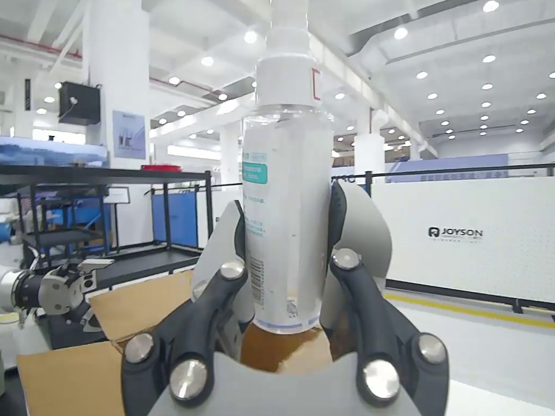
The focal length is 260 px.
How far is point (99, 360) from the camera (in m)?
0.35
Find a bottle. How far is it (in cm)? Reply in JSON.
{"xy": [289, 133], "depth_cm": 9.3}
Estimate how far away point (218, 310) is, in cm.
7.4
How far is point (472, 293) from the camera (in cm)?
210.6
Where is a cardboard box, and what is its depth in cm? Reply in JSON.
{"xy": [72, 389], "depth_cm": 28.8}
